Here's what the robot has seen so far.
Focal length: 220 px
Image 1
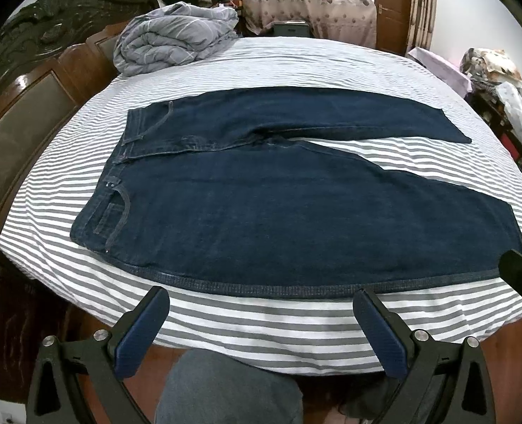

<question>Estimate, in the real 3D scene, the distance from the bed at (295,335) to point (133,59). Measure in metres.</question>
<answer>The direct distance between the bed at (295,335) and point (133,59) works out to 1.201 m.</answer>
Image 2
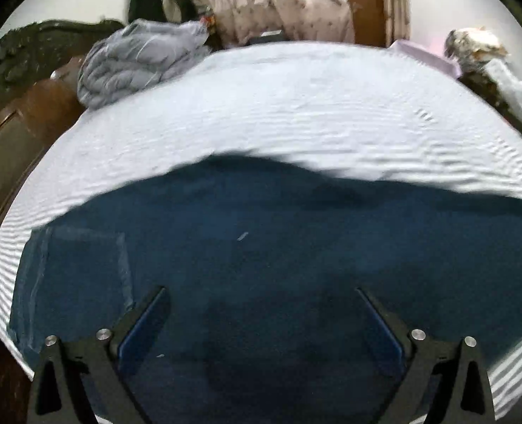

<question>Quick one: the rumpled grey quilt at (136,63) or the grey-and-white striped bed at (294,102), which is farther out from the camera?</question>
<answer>From the camera's viewpoint, the farther of the grey-and-white striped bed at (294,102) and the rumpled grey quilt at (136,63) is the rumpled grey quilt.</answer>
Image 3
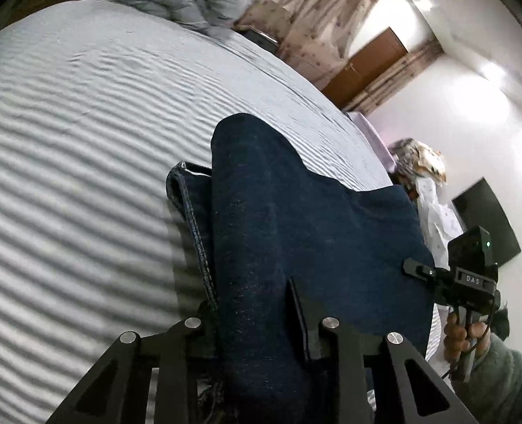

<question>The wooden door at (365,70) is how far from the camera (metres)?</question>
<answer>The camera sees the wooden door at (365,70) at a depth of 2.878 m.</answer>
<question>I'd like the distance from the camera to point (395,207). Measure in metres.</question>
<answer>From the lens, point (395,207) is about 0.251 m away.</answer>
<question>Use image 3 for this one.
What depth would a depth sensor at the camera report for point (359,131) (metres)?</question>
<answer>The z-distance from the camera to point (359,131) is 1.416 m.</answer>
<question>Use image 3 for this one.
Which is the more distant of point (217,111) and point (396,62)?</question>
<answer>Of the two, point (217,111) and point (396,62), the farther is point (396,62).</answer>
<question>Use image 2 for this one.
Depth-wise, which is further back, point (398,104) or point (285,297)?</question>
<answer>Of the two, point (398,104) and point (285,297), the farther is point (398,104).</answer>
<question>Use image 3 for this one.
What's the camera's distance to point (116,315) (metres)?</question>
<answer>In camera coordinates, point (116,315) has a depth of 0.109 m.</answer>
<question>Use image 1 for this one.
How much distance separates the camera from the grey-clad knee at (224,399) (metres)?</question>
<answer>The grey-clad knee at (224,399) sits 0.152 m from the camera.</answer>
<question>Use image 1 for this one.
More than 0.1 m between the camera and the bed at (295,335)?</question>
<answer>yes</answer>
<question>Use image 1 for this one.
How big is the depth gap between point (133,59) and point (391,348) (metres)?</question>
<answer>The distance from the camera to point (133,59) minus the distance to point (391,348) comes out to 0.655 m.</answer>
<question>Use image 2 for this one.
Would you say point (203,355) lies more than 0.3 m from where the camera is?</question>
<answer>no</answer>
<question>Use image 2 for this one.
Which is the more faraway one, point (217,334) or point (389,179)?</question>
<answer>From the camera's viewpoint, the farther of point (217,334) and point (389,179) is point (389,179).</answer>
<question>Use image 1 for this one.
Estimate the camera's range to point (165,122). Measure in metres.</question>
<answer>Relative to the camera, point (165,122) sits at a depth of 0.405 m.</answer>
